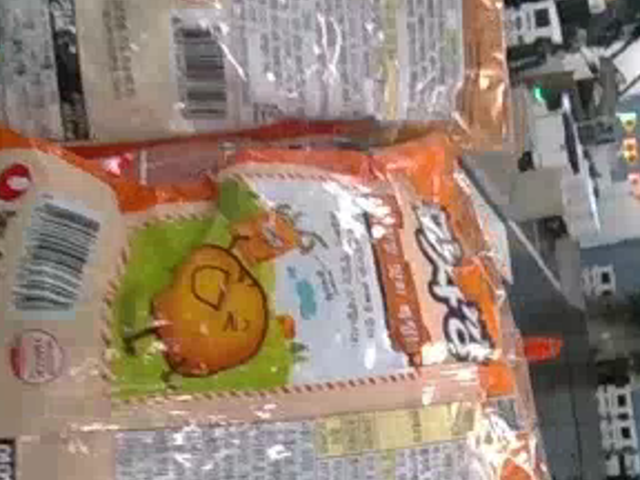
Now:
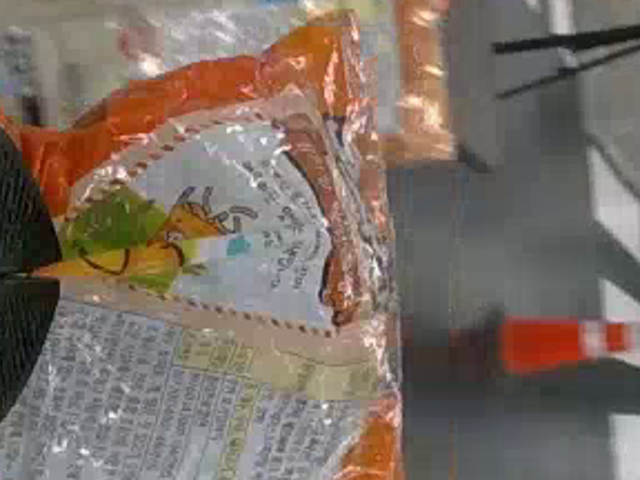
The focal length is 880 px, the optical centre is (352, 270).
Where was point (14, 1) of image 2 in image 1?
out of view
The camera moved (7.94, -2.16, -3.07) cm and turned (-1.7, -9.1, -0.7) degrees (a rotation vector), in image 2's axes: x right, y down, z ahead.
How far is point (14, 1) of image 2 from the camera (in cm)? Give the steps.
Same point in image 1: out of view, so can't triangulate
Depth by eye ≈ 33.0 cm
